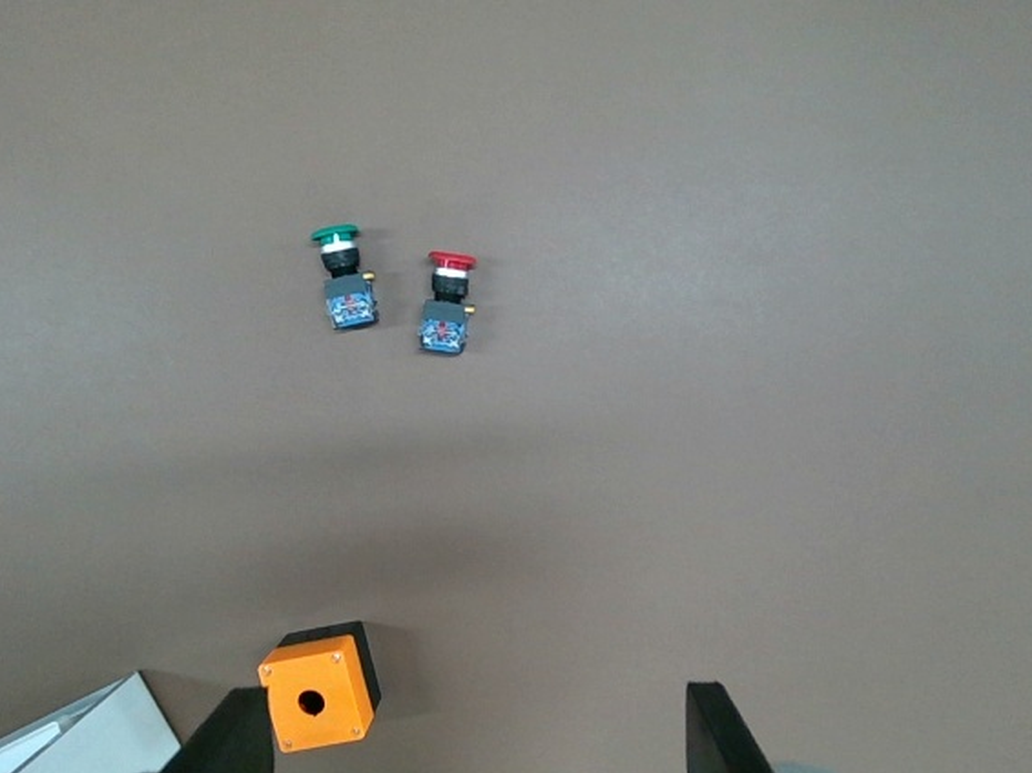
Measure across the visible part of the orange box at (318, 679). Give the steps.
Actual span ≈ 9.5 cm
Endpoints: (309, 632), (331, 744)
Span in the image = √((331 − 309)² + (744 − 632)²) = 114 px
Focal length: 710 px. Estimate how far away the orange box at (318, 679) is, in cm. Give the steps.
Distance from the camera = focal length × actual span ÷ span in the image = 710 × 9.5 ÷ 114 = 59.2 cm
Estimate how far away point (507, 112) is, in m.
0.554
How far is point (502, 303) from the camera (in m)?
0.578
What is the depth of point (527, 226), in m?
0.568
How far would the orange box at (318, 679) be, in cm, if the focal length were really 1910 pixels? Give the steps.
Distance from the camera = focal length × actual span ÷ span in the image = 1910 × 9.5 ÷ 114 = 159.2 cm
